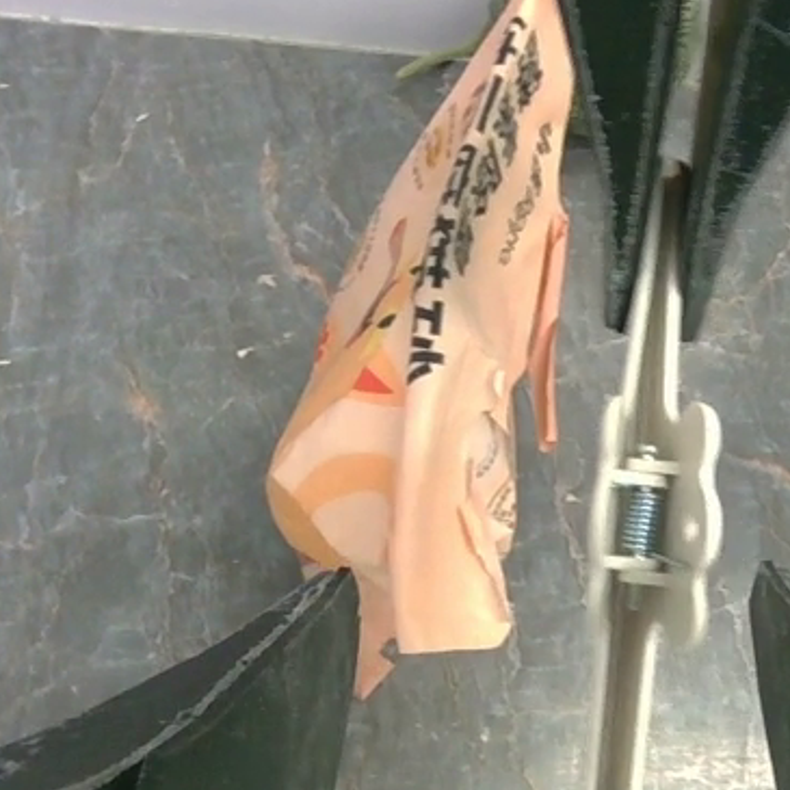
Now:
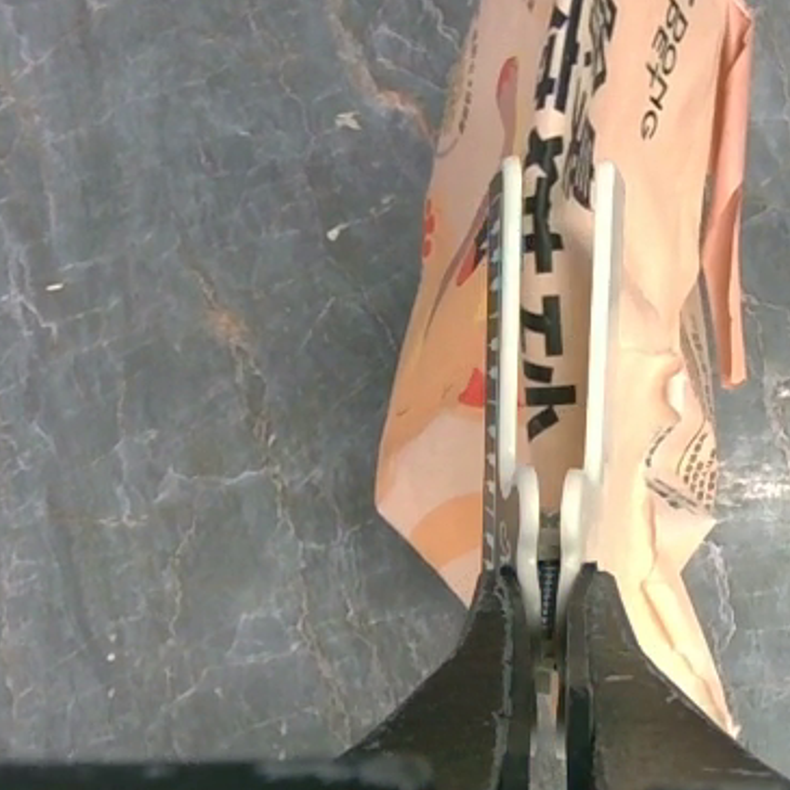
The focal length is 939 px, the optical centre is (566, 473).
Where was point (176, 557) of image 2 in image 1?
[60, 576]
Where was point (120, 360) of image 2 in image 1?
[46, 421]
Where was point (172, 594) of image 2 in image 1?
[49, 606]
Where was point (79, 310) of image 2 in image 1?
[19, 382]
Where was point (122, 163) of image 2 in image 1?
[81, 284]
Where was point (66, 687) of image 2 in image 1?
out of view
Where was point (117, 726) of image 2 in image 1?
out of view
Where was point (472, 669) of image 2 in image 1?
on the gripper
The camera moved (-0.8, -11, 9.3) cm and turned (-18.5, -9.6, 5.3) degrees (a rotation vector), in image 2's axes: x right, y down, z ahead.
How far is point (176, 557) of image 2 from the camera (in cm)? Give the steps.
In image 1: (60, 576)
Lens distortion: small
Corrected for the turn = (60, 576) rotated by (18.5, 9.6, -5.3) degrees = (242, 310)
Shift in y = 310 − 557 = -247 px
Pixels from centre = 310 − 473 = -163 px
Depth = (focal length × move down − pixels from centre × move ahead) / shift = (939 × (-11) − (-163) × 9.3) / (-247) = (-10329 − (-1515.9)) / (-247) = -8813.1 / (-247) = 35.7 cm
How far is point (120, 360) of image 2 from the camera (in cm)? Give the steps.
In image 1: (46, 421)
Lens distortion: small
Corrected for the turn = (46, 421) rotated by (18.5, 9.6, -5.3) degrees = (195, 159)
Shift in y = 159 − 360 = -201 px
Pixels from centre = 159 − 473 = -314 px
Depth = (focal length × move down − pixels from centre × move ahead) / shift = (939 × (-11) − (-314) × 9.3) / (-201) = (-10329 − (-2920.2)) / (-201) = -7408.8 / (-201) = 36.9 cm
